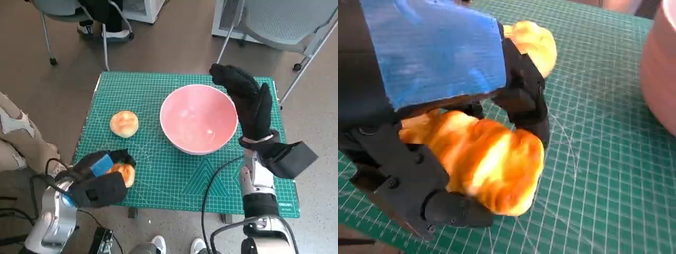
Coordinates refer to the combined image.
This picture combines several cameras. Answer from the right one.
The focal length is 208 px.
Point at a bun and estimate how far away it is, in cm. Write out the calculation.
Location: (535, 45)
Edge pixels: (516, 22), (555, 63)
Size in the image = √((555 − 516)² + (63 − 22)²) = 57 px
Physical size ≈ 6.0 cm
Depth = focal length × physical size ÷ size in the image = 208 × 6.0 ÷ 57 = 21.9 cm
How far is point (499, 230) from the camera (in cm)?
15.1
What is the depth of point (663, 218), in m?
0.16
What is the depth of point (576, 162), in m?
0.19
